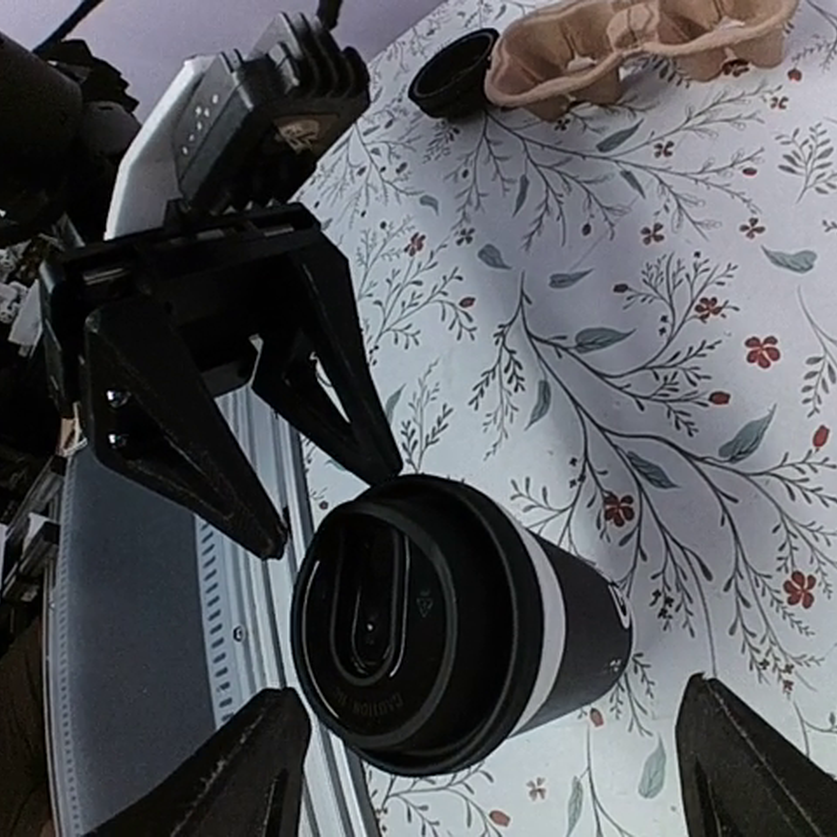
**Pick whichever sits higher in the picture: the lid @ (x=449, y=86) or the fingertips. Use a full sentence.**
The lid @ (x=449, y=86) is higher in the picture.

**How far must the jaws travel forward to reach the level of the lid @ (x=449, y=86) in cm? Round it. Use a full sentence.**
For the fingertips to be even with the lid @ (x=449, y=86), the arm must advance 41 centimeters.

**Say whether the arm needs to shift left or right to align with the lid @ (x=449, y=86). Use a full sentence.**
Measured against the claw, the lid @ (x=449, y=86) lies left.

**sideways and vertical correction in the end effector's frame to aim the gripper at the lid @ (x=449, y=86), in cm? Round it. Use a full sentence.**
Aligning the claw with the lid @ (x=449, y=86) in the tool frame takes 2 centimeters to the left and 14 centimeters up.

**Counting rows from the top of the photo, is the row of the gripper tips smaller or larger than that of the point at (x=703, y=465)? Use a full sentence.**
The row number is larger for the gripper tips.

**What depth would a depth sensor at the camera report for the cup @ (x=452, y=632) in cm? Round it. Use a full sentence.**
The photo places the cup @ (x=452, y=632) at a depth of 14 centimeters.

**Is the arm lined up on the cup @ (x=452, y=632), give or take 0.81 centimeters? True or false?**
false

